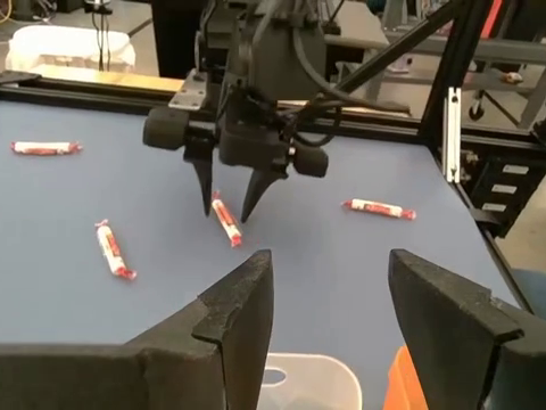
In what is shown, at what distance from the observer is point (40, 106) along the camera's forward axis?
614 mm

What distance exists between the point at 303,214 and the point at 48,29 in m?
1.798

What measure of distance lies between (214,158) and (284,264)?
8.63 inches

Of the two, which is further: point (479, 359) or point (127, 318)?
point (127, 318)

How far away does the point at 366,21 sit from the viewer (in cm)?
108.5

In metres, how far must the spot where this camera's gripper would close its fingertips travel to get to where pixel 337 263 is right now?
0.286

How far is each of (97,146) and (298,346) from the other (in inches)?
15.93

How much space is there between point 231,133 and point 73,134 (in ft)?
1.156

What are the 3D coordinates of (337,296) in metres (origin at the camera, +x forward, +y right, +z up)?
(0.351, 0.062, -0.088)

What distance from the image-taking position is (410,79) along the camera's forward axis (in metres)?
2.222

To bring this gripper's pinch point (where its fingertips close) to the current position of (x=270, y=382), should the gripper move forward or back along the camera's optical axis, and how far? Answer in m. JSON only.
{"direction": "forward", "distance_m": 0.119}

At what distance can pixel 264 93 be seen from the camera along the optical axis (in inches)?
10.90

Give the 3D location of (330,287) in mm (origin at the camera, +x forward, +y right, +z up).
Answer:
(360, 57, -81)

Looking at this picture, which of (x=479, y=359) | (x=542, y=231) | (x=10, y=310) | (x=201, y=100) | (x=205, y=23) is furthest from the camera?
(x=542, y=231)

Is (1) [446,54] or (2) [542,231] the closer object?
(1) [446,54]

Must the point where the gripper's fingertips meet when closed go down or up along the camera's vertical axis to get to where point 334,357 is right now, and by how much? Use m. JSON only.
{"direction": "down", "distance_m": 0.106}

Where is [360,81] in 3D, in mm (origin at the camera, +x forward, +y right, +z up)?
(579, 139, 196)

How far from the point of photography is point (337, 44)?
92.4 cm

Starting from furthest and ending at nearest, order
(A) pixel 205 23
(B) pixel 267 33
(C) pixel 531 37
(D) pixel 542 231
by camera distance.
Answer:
(C) pixel 531 37 > (D) pixel 542 231 > (A) pixel 205 23 > (B) pixel 267 33

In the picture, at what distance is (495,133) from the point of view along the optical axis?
25.92 inches

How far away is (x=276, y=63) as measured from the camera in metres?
0.272

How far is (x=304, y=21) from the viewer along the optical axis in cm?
26.8

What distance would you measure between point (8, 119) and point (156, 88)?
23.6 cm

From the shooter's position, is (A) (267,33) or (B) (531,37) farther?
(B) (531,37)

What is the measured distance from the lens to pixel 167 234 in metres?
0.403

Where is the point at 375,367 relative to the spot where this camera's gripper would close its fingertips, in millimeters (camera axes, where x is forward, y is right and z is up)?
(187, 67, -113)

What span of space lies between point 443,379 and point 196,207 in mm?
391
